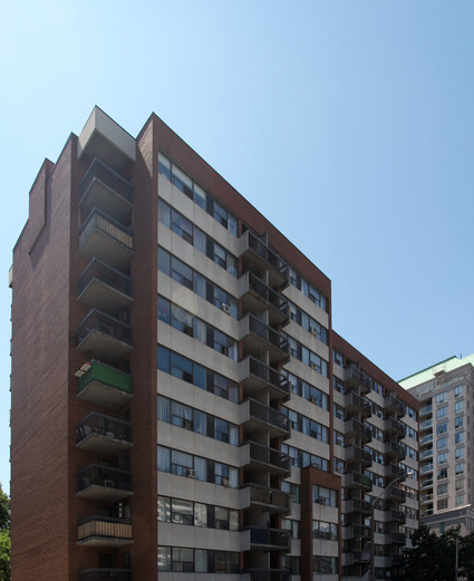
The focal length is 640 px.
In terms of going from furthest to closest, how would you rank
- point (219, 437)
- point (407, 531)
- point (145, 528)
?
point (407, 531) → point (219, 437) → point (145, 528)

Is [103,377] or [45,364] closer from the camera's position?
[103,377]

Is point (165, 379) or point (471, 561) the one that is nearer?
point (165, 379)

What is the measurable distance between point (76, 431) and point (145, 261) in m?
10.3

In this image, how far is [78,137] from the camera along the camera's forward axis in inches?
1598

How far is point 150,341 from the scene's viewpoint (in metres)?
35.3

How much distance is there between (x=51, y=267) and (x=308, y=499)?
25706 millimetres

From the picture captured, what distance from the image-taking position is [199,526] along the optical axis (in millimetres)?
35663

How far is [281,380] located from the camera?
47.2 m

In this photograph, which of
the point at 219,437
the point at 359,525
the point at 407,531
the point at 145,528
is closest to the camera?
the point at 145,528

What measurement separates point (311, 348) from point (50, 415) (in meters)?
24.0

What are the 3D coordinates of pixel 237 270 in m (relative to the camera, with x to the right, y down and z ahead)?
(-0.01, -1.39, 44.90)

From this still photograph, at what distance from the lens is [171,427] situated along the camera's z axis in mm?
35148

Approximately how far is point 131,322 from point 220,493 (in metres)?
11.5

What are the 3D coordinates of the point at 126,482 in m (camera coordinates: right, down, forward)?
(-6.03, 10.48, 34.59)

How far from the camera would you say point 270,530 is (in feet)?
137

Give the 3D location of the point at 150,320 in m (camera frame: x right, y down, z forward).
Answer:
(-4.84, 1.68, 35.58)

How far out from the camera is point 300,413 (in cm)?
5099

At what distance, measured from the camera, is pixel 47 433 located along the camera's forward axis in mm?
38626

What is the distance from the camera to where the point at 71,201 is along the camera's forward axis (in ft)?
128

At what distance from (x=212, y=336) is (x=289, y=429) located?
10.5m

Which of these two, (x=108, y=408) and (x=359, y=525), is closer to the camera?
(x=108, y=408)

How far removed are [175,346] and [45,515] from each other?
12737 millimetres
